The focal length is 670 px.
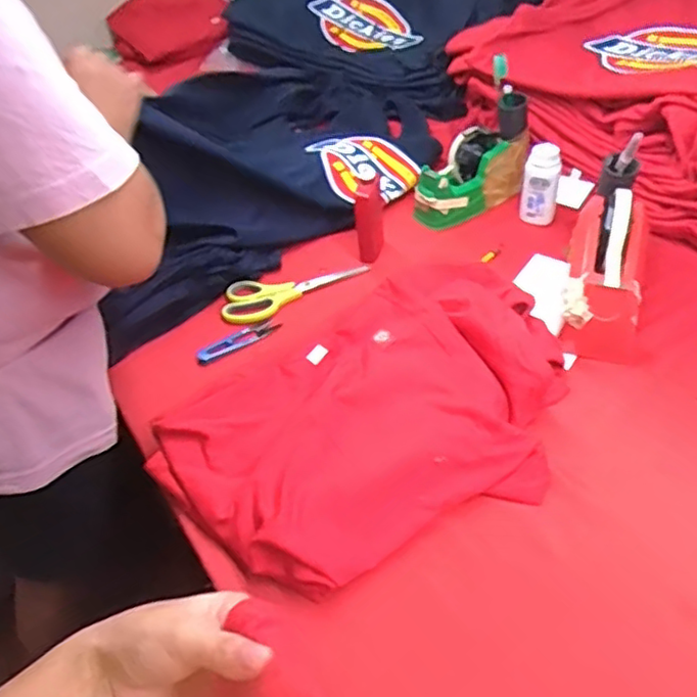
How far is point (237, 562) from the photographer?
550 mm

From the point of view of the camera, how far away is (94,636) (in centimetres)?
37.2

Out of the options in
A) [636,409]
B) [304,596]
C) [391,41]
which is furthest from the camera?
[391,41]

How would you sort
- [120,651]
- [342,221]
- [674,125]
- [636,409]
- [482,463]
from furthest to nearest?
[342,221], [674,125], [636,409], [482,463], [120,651]

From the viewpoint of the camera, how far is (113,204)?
48.5 cm

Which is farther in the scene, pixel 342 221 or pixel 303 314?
pixel 342 221

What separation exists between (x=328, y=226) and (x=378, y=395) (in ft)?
1.093

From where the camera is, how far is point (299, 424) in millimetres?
611

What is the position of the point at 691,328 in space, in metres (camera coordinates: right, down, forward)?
(0.376, -0.022, 0.731)

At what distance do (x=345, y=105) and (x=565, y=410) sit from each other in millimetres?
727

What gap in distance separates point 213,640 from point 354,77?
3.314ft

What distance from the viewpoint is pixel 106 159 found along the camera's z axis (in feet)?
1.522

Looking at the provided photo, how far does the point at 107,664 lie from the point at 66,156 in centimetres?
32.1

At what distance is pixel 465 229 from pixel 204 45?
797mm

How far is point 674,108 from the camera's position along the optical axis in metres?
0.773

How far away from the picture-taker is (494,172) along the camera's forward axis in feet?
2.957

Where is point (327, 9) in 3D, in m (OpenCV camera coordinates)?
(-0.041, -0.659, 1.296)

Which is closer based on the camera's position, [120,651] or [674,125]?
[120,651]

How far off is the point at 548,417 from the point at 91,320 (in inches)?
18.08

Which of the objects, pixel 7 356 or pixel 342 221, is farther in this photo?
pixel 342 221

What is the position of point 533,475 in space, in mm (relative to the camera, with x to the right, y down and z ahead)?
(165, 113, 592)

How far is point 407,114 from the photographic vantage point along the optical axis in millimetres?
1090

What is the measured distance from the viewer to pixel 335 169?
905 mm
